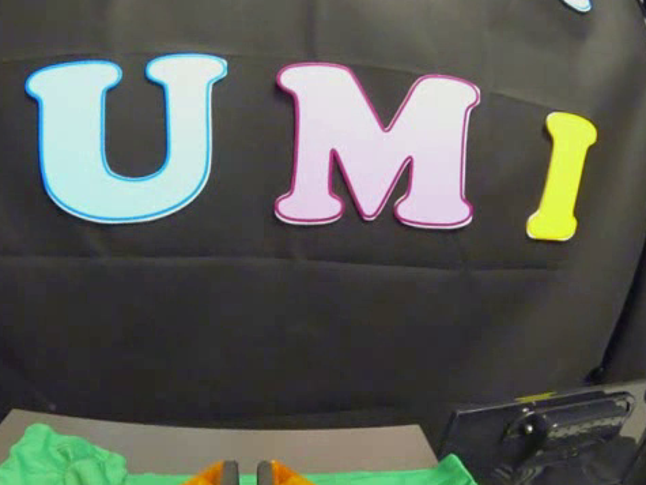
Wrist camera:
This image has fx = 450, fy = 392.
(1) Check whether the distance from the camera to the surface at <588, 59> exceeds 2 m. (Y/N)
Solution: N.
